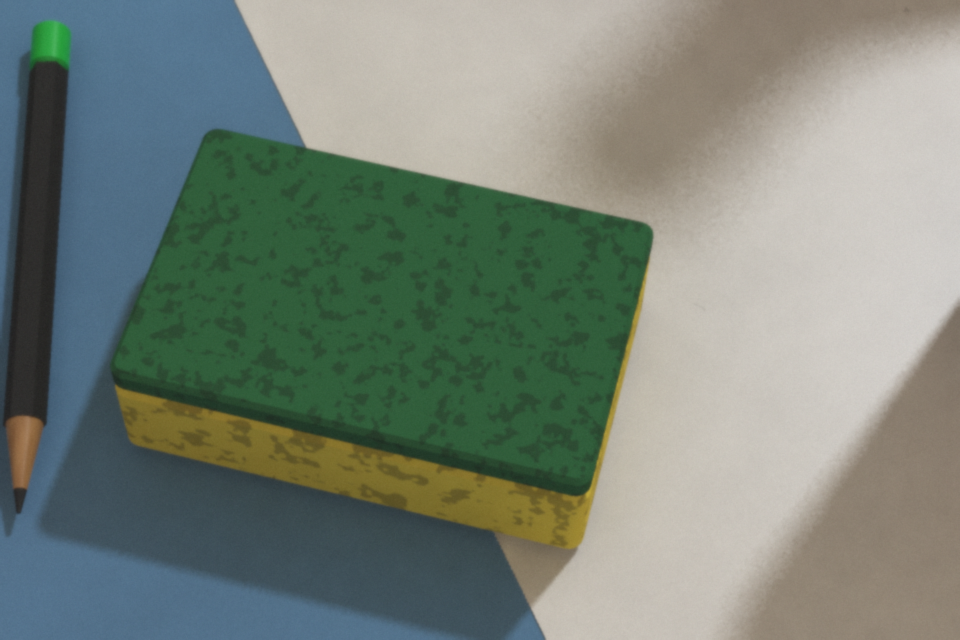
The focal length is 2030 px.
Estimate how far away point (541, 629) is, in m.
0.366
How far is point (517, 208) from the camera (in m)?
0.380
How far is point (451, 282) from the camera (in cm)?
37.1
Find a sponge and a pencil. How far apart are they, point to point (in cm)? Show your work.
Sponge: pixel (385, 336), depth ~ 36.5 cm
Pencil: pixel (36, 251), depth ~ 39.8 cm
Gap in the image plane ~ 7.2 cm
Depth gap = 39.8 - 36.5 = 3.3 cm
Total distance = sqrt(gap in the image plane**2 + depth gap**2) = sqrt(7.2**2 + 3.3**2) = 7.9 cm
